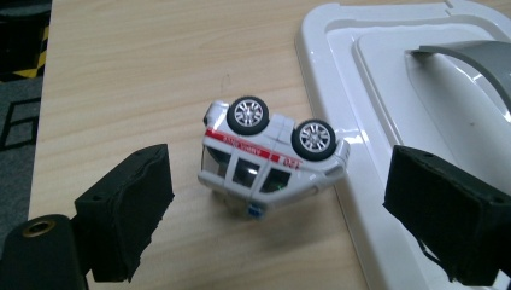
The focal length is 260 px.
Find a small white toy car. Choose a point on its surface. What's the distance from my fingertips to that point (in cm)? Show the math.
Where the fingertips would meet: at (277, 162), depth ~ 11.4 cm
Small white toy car: at (271, 162), depth ~ 10.2 cm
Ahead = object depth - fingertip depth = 10.2 - 11.4 = -1.2 cm
Right of the fingertips ~ -0.3 cm
Down from the fingertips ~ -0.1 cm
Distance = sqrt(ahead**2 + right**2 + down**2) = sqrt((-1.2)**2 + (-0.3)**2 + (-0.1)**2) = 1.2 cm
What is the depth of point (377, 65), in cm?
17.4
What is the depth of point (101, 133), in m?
0.149
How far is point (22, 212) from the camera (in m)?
0.721
